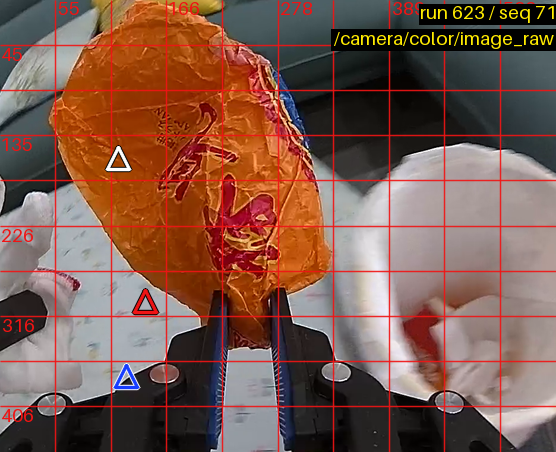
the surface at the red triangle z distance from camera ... 33.9 cm.
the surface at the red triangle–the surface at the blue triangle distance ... 7.8 cm.
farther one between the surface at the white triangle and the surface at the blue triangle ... The surface at the blue triangle.
